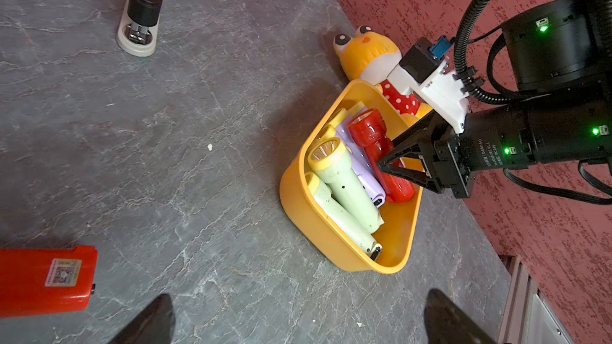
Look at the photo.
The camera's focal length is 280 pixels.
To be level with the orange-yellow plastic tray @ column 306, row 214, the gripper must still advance 6.4 inches.
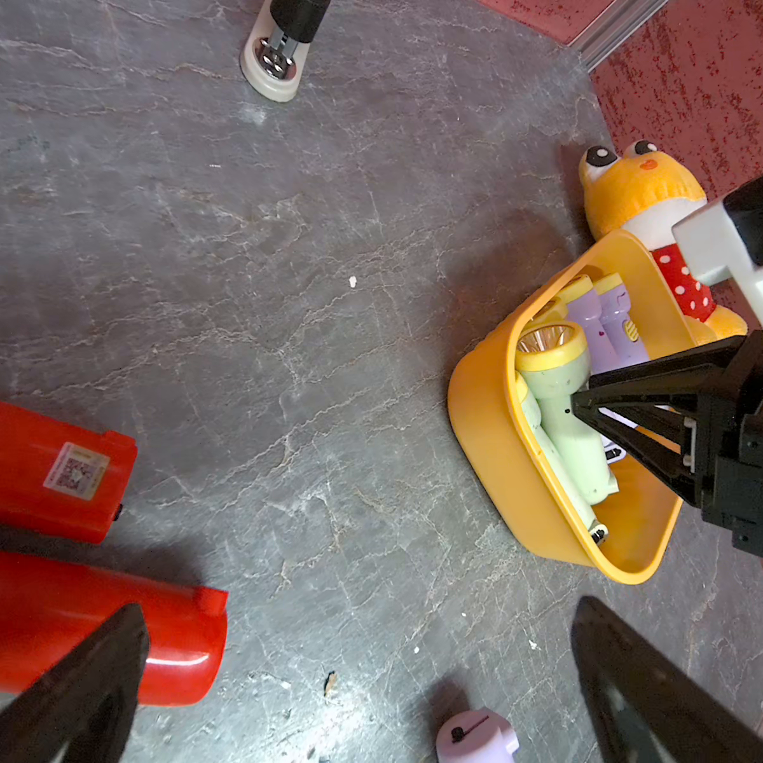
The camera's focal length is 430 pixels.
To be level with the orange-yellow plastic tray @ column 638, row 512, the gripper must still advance 6.2 inches.
